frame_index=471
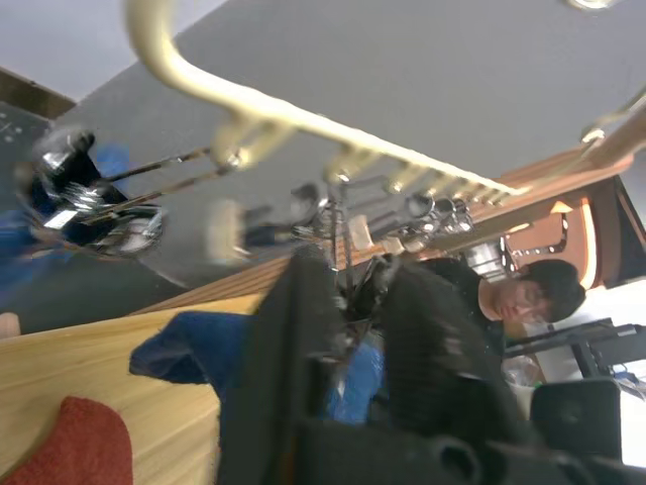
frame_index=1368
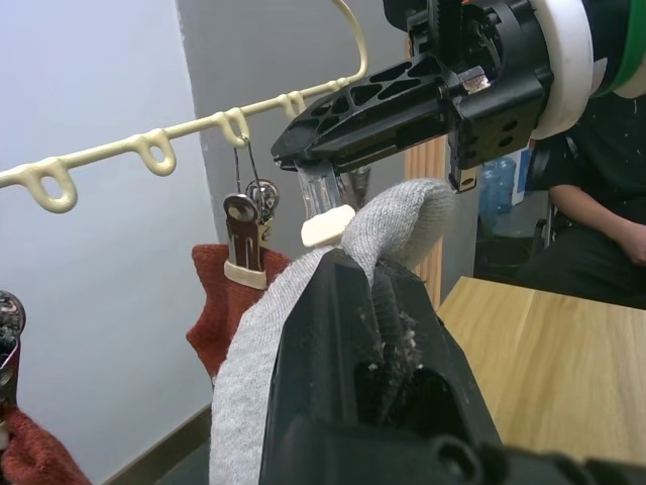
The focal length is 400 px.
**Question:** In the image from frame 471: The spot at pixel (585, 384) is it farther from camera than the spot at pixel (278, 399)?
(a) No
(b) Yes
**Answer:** (b)

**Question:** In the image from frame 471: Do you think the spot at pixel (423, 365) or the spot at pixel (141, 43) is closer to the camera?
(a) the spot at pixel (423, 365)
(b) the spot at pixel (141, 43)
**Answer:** (a)

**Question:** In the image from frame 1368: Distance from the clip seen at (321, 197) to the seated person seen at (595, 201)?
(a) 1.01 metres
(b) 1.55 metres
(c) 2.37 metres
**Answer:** (a)

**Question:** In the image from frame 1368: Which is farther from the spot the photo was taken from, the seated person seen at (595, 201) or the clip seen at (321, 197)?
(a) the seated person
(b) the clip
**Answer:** (a)

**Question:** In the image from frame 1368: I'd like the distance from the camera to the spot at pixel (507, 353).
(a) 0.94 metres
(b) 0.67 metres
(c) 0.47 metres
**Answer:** (c)

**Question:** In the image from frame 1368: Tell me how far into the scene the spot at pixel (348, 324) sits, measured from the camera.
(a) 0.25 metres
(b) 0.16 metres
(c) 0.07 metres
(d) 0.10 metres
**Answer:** (c)

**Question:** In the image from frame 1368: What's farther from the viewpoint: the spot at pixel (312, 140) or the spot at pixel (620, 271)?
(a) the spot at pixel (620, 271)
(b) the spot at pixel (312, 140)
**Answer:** (a)

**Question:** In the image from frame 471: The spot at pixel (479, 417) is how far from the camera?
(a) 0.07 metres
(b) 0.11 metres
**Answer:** (a)

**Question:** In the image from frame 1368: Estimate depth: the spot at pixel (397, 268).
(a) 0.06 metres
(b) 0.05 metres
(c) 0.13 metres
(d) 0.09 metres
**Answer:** (d)

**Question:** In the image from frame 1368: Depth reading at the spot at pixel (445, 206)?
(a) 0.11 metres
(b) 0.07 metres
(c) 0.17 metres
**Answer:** (a)

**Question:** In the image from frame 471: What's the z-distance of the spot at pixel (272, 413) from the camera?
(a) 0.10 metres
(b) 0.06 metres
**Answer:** (b)

